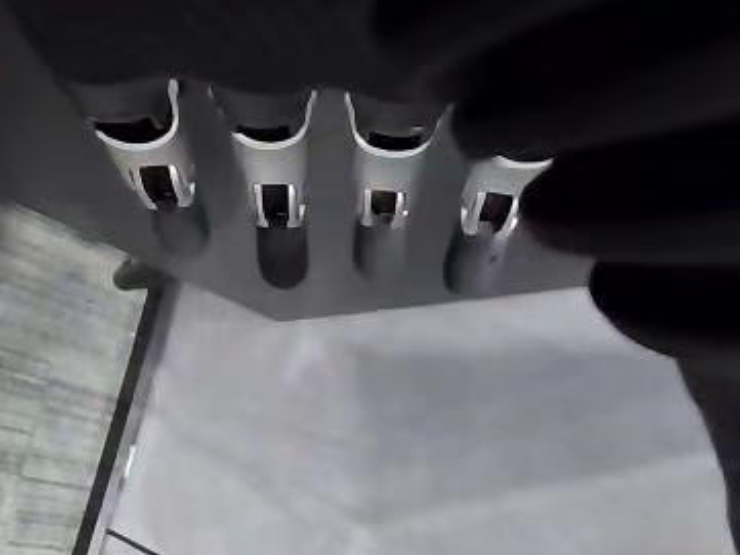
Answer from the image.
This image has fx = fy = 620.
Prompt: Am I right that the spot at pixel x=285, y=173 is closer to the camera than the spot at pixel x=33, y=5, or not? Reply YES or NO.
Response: NO

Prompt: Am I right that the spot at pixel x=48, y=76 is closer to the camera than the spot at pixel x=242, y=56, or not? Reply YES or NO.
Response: NO

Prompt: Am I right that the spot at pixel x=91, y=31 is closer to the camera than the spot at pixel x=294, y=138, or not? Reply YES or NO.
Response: YES

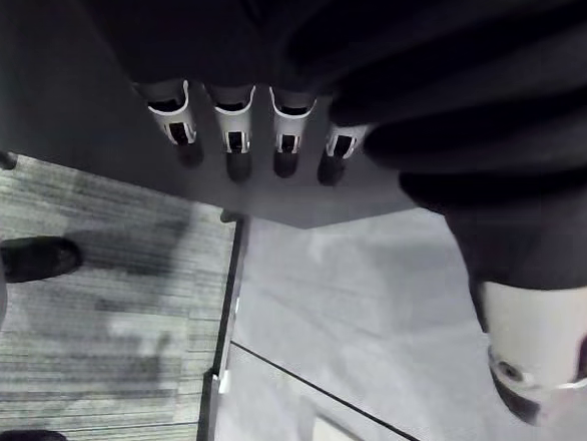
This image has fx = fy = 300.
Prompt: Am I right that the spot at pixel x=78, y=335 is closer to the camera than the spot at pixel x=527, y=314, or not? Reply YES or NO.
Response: NO

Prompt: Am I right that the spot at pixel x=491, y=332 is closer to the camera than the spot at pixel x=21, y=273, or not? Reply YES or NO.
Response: YES

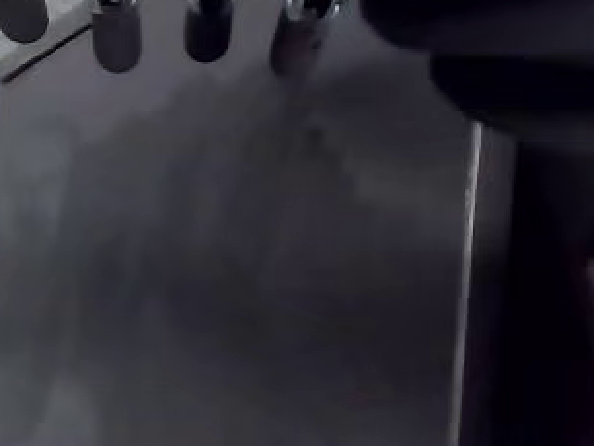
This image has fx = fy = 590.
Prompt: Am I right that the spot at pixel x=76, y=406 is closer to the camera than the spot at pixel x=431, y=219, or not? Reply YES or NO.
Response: NO

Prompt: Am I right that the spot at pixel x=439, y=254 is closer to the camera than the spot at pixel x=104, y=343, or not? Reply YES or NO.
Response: YES

